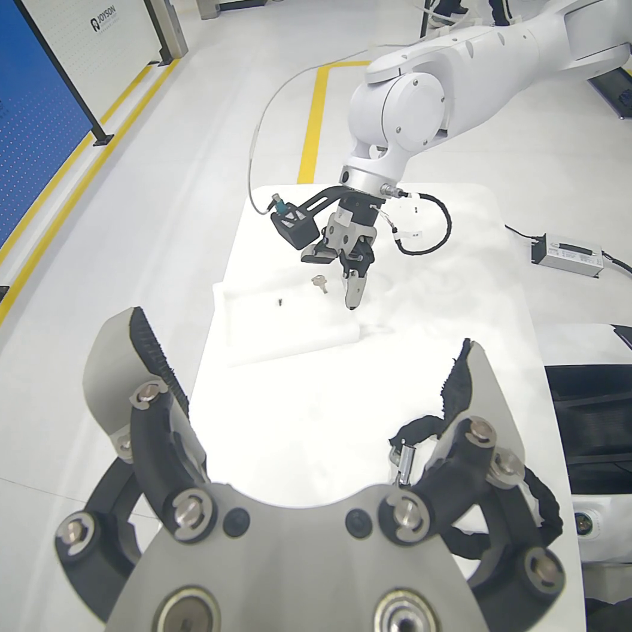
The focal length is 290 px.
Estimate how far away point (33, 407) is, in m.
1.188
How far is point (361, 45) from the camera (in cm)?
253.9
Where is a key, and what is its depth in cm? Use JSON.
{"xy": [319, 281], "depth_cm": 56.7}
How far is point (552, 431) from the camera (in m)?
0.415
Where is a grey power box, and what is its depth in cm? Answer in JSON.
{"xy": [569, 260], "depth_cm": 118.7}
